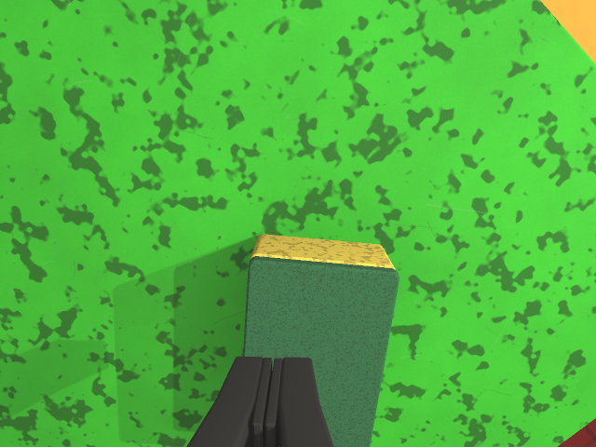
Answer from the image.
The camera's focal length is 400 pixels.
the sponge at column 325, row 321/pixel column 176, row 319 farther from lens ... pixel column 176, row 319
the sponge at column 325, row 321 / pixel column 475, row 193 distance ... 3.8 inches
pixel column 134, row 62 distance from lens ... 7.0 inches
